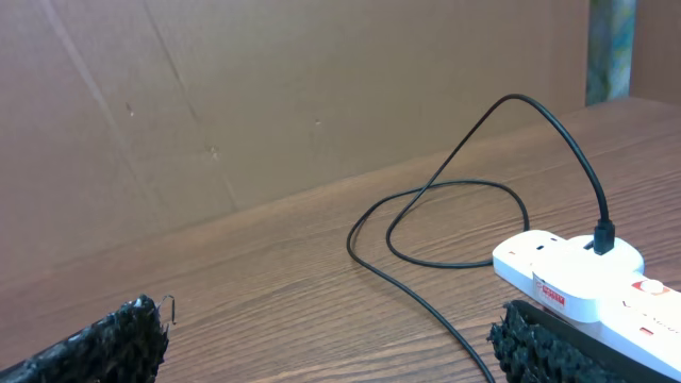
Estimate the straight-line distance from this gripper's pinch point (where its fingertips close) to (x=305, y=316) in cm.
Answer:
28.1

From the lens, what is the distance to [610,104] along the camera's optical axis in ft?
1.950

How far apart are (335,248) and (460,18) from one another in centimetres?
41.4

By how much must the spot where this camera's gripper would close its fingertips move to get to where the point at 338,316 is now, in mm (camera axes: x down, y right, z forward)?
(91, 2, 249)

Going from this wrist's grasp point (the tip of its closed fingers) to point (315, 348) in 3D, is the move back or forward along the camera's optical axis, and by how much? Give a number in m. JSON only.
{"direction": "forward", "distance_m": 0.222}

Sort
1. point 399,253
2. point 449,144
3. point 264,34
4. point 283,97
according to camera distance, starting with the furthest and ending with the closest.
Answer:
1. point 449,144
2. point 283,97
3. point 264,34
4. point 399,253

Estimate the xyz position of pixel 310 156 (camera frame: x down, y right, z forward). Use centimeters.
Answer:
(-6.0, -4.9, 62.0)

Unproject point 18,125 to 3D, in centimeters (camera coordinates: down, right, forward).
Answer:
(-10.8, -52.8, 56.5)

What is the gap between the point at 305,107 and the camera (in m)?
0.586

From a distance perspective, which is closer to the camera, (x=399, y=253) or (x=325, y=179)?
(x=399, y=253)

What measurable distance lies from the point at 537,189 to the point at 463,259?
0.518ft

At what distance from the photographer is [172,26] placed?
1.721ft

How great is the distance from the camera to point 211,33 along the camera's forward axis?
20.97 inches

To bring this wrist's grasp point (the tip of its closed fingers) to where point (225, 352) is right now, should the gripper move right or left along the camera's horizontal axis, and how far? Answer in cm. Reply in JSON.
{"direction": "left", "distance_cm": 11.3}

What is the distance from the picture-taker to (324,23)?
537 millimetres

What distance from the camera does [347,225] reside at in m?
0.492

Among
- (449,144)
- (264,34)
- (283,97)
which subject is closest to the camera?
(264,34)

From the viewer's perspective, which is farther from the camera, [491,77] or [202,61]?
[491,77]

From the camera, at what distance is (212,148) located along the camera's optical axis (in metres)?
0.603

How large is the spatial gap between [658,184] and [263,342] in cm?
45.9

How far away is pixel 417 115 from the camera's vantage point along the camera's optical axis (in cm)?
60.4

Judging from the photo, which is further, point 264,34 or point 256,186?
point 256,186

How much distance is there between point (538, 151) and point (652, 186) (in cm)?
15.9

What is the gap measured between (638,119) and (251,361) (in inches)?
24.86

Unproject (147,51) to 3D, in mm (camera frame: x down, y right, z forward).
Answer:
(-217, -298, 536)

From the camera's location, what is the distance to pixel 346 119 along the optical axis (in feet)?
1.963

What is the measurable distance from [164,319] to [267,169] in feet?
0.969
